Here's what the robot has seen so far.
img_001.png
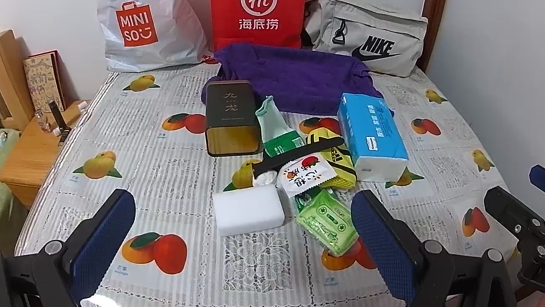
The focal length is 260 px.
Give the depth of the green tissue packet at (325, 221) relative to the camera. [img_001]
Around 11.0 inches

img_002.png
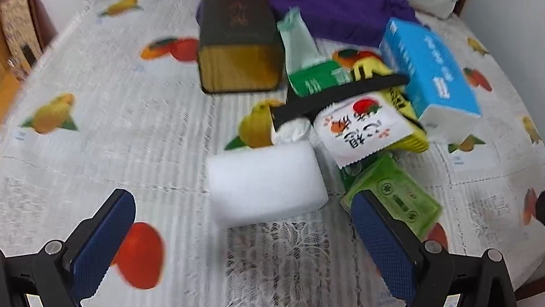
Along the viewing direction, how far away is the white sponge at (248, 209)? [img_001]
Around 11.5 inches

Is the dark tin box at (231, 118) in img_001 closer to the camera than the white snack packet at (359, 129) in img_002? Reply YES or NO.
NO

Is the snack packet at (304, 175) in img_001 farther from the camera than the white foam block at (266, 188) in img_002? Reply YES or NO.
YES

